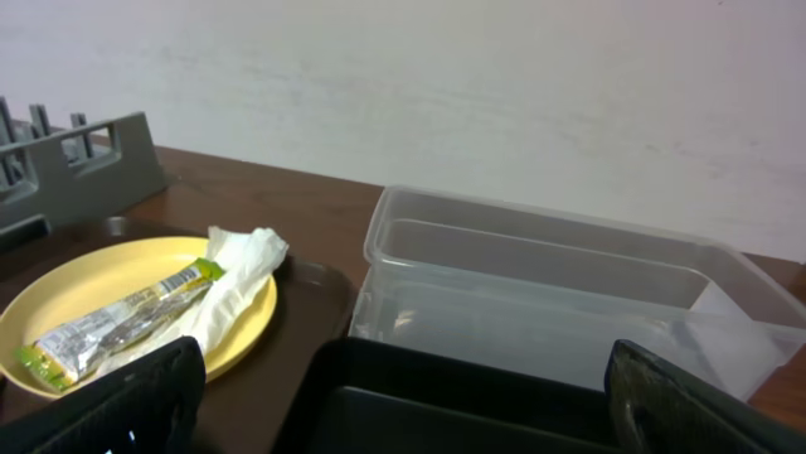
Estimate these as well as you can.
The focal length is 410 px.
Q1. Quick one: is the yellow plate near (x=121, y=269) leftward of the tool tip? Yes or no?
A1. yes

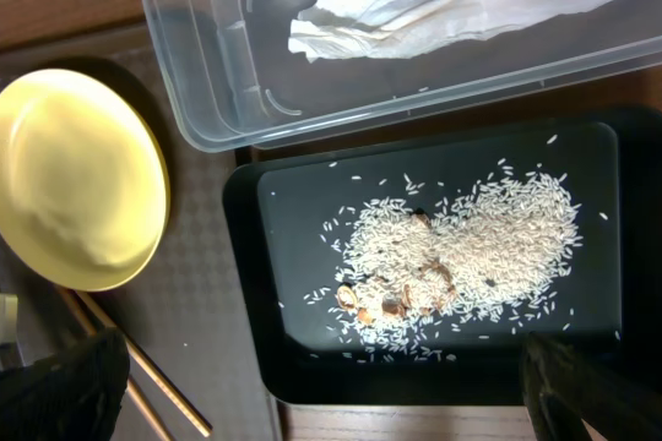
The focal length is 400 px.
Q2. Quick one: is the white napkin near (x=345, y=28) leftward of the tool tip? Yes or no?
A2. no

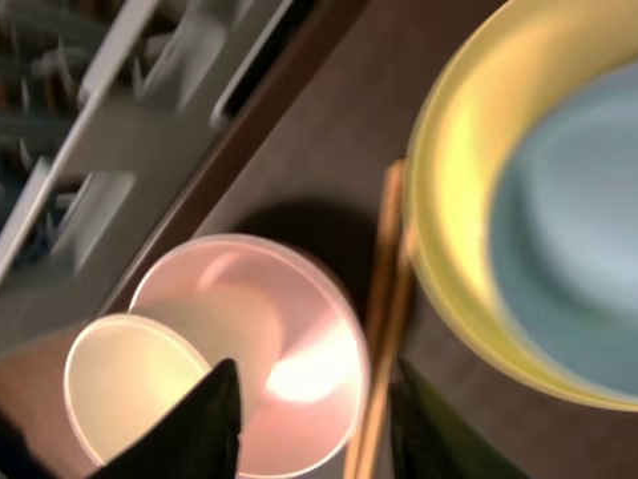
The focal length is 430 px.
Q3. Quick one: is the yellow plate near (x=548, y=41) leftward of the tool tip? Yes or no?
A3. no

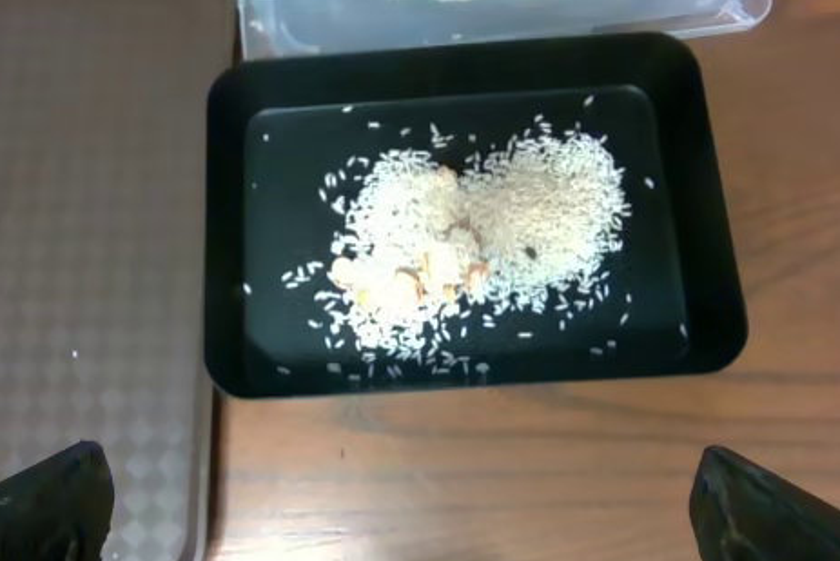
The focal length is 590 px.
Q4. Quick one: is the black tray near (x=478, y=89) leftward of the tool tip? Yes or no?
A4. no

